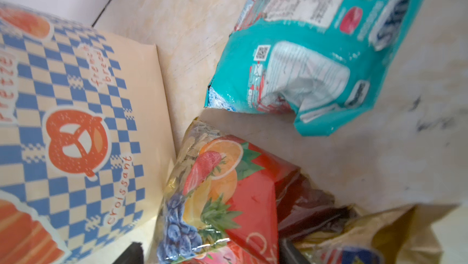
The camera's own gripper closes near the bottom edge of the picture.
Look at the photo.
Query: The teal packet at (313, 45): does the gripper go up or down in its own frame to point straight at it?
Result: Up.
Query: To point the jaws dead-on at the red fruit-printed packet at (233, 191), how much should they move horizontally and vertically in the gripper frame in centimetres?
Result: Right: 1 cm, then up: 2 cm.
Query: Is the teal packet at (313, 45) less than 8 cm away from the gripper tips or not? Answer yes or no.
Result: No.
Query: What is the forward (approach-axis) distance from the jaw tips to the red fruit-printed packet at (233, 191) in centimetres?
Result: 2 cm.
